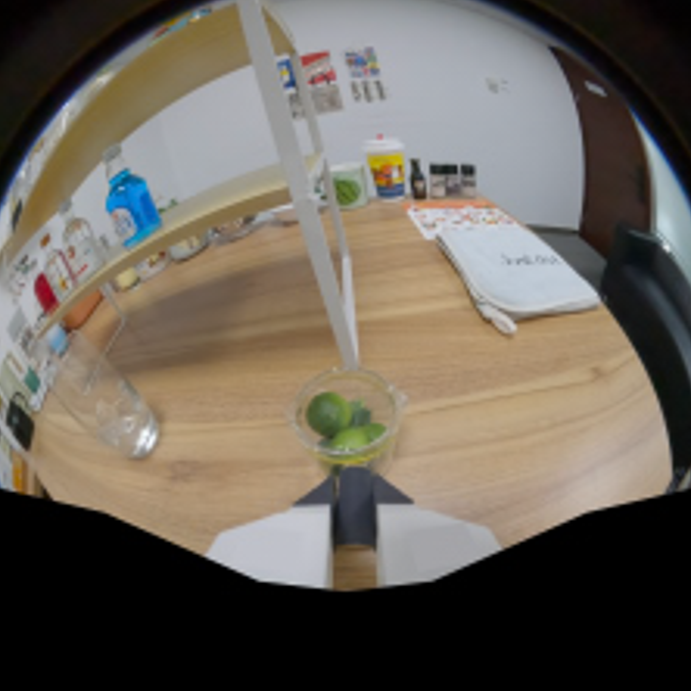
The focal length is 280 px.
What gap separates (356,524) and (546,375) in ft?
0.661

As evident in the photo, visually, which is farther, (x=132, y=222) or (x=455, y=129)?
(x=455, y=129)

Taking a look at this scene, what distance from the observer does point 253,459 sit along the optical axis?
0.632ft

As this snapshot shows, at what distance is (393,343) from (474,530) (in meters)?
0.196

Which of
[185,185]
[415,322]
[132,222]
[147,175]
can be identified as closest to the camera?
[132,222]

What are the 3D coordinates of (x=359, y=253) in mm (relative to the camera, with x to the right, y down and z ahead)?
(20, -134, 383)

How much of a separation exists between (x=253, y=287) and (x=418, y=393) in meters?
0.281

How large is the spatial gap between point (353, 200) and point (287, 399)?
459mm

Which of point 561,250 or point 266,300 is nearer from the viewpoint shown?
point 266,300

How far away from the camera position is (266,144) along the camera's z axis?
1423mm

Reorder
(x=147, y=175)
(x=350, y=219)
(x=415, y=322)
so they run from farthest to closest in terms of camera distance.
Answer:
(x=147, y=175) > (x=350, y=219) > (x=415, y=322)

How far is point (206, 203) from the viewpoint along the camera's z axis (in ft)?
0.538

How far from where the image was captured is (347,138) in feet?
4.687

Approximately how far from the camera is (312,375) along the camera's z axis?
0.791 feet

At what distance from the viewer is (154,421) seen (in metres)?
0.217

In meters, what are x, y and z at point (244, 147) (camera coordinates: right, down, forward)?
(-0.705, -1.384, 1.417)

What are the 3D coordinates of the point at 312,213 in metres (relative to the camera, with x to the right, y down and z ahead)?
(-0.018, -0.072, 0.135)

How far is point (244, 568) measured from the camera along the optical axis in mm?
49

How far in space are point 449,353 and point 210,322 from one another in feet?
0.980

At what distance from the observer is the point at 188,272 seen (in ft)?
1.632

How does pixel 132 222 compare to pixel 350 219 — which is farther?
pixel 350 219

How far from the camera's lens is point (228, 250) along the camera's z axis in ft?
1.705

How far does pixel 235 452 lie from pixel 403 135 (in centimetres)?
200.0
